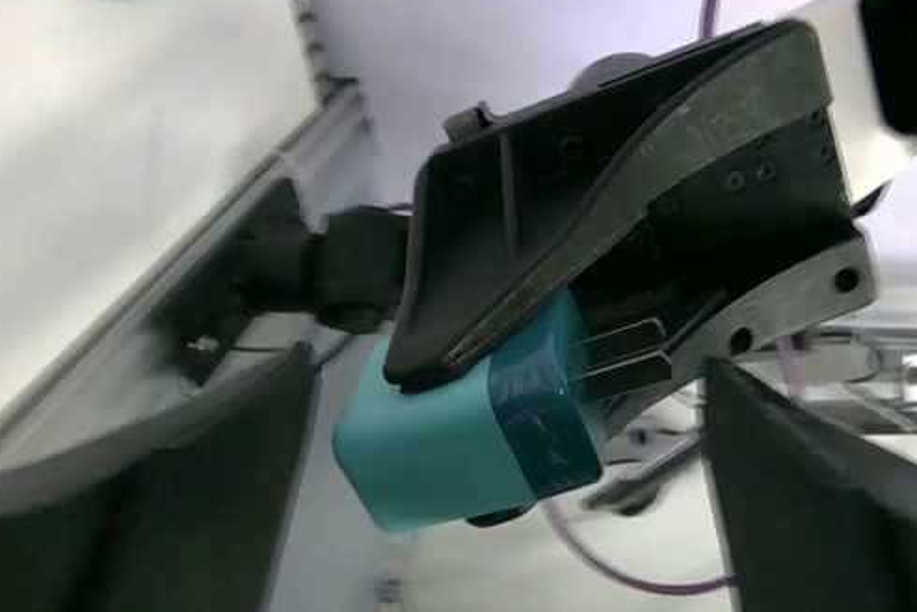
(1) From fingertips to the blue charger block, what's the distance? Roughly is fine. Write numbers in words.
Solution: three centimetres
